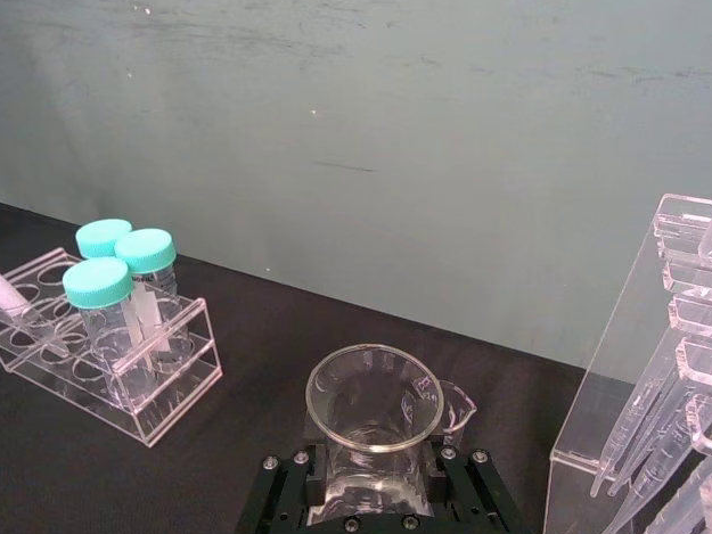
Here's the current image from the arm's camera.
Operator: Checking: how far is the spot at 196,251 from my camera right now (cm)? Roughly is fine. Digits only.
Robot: 107
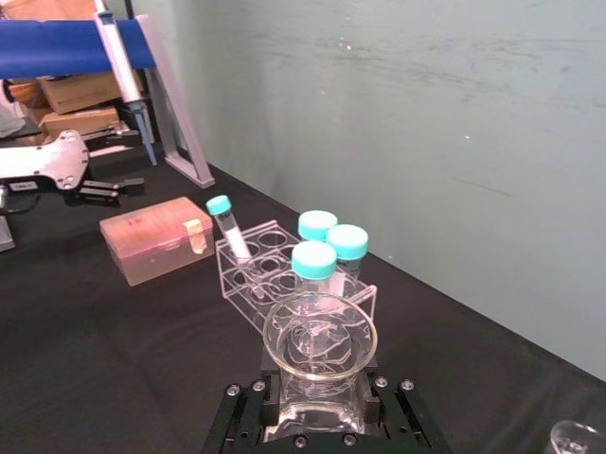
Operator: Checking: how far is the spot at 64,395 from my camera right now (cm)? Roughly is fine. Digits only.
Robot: 31
